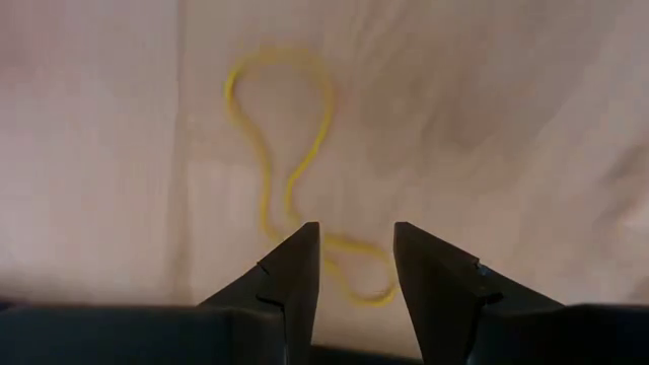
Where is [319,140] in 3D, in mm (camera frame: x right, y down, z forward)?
(-3, -19, 137)

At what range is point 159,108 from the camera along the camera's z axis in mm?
132

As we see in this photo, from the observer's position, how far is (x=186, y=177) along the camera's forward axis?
0.148 m

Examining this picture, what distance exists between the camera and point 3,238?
0.169 metres

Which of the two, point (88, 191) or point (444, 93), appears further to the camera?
point (88, 191)

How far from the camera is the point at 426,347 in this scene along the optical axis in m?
0.082

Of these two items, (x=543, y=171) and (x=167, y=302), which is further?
(x=167, y=302)

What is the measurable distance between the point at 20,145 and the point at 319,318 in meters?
0.171

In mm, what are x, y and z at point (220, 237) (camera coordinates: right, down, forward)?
(-54, 26, 166)

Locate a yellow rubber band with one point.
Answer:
[289,173]

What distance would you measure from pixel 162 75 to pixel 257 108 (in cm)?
3.7

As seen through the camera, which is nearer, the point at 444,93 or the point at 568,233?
the point at 444,93

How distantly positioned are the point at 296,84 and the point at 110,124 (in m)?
0.080

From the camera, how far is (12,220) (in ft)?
0.534

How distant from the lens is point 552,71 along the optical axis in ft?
0.398

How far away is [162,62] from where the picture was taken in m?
0.122

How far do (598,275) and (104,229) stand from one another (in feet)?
0.856

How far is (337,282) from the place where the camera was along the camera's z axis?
0.594 ft
